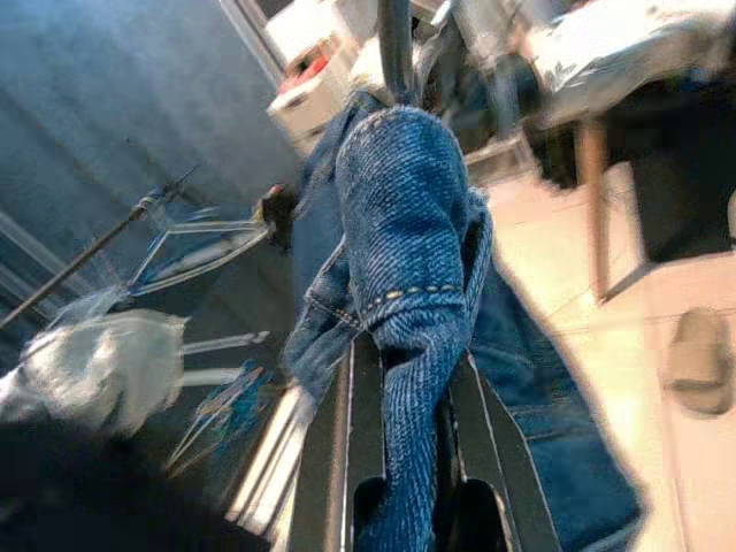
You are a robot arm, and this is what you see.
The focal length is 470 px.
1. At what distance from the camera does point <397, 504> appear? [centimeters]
7
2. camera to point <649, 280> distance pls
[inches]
46
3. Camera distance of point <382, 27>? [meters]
0.12
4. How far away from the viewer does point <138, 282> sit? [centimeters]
108
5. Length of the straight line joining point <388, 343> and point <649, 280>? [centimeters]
129
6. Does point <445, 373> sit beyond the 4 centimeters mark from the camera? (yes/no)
Yes
